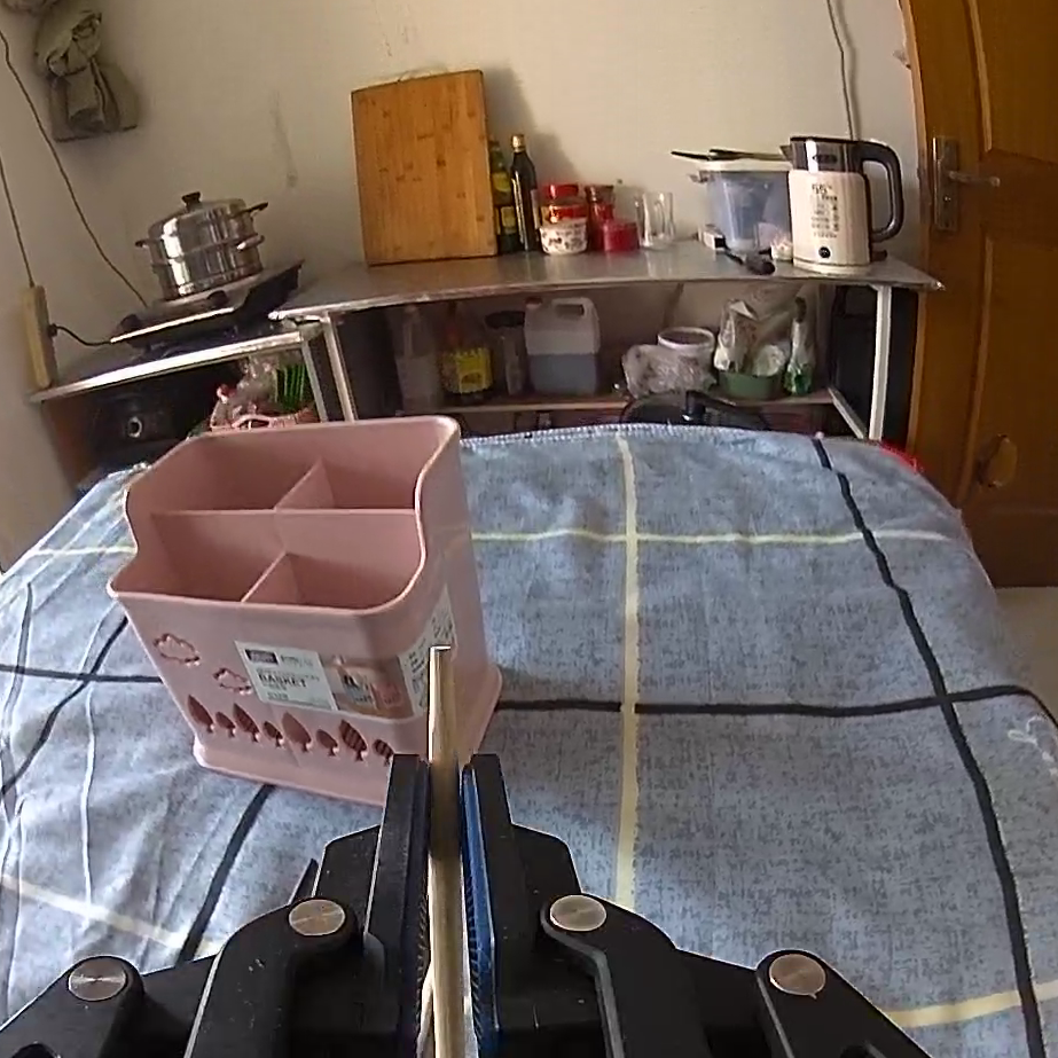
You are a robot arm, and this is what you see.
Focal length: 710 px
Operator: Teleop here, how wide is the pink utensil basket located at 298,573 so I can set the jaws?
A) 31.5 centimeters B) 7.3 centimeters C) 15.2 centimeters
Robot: C
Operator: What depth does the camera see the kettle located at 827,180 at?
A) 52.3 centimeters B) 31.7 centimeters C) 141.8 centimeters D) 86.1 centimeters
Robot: D
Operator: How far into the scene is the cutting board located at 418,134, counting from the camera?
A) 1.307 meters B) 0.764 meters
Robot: A
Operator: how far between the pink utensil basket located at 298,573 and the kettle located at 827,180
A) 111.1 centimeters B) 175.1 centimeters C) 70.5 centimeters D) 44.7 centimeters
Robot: A
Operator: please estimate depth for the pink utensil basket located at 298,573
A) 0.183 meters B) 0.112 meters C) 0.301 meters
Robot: C
